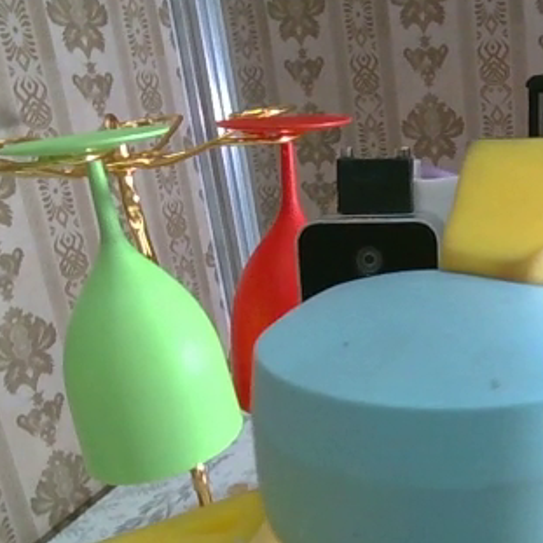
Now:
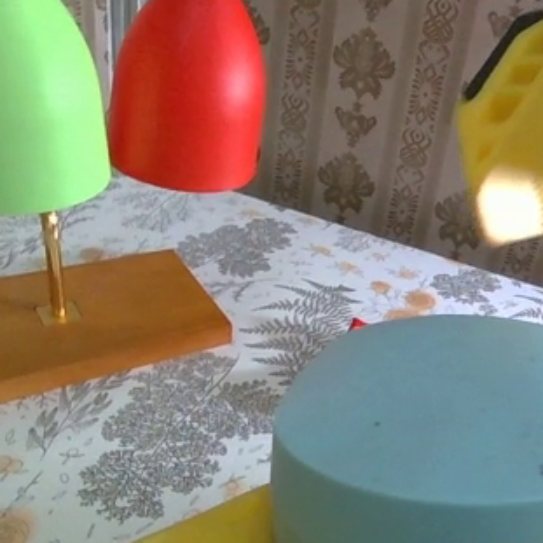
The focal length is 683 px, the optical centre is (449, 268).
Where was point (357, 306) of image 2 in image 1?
hidden
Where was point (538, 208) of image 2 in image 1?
moved
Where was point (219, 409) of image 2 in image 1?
out of view
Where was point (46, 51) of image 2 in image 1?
[175, 329]
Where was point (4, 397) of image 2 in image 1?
out of view
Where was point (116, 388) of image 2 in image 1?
out of view
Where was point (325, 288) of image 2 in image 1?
hidden
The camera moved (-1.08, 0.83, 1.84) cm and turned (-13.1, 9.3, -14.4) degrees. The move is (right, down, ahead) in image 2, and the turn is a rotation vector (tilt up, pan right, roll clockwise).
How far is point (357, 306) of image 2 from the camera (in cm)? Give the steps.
In image 1: hidden, so can't triangulate
Estimated depth ≈ 60.3 cm
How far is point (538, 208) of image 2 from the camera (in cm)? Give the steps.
In image 1: it moved, so can't triangulate
Estimated depth ≈ 16.2 cm
